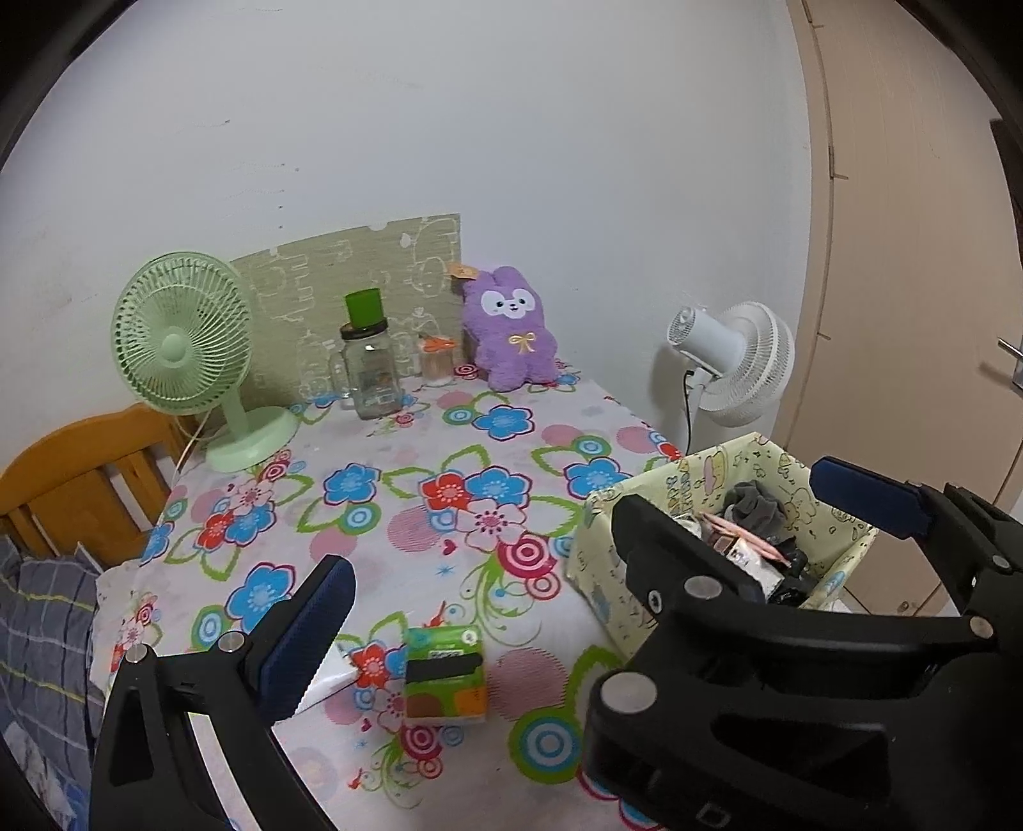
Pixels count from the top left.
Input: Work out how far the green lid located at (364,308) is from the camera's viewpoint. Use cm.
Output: Around 49.7cm.
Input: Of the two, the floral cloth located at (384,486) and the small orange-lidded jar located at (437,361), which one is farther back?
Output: The small orange-lidded jar.
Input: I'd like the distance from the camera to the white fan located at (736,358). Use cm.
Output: Around 72.3cm.
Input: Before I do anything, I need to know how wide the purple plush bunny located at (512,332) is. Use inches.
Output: Around 5.0in.
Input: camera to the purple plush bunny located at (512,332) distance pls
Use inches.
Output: Around 23.9in.
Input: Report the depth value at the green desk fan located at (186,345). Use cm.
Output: Around 33.2cm.
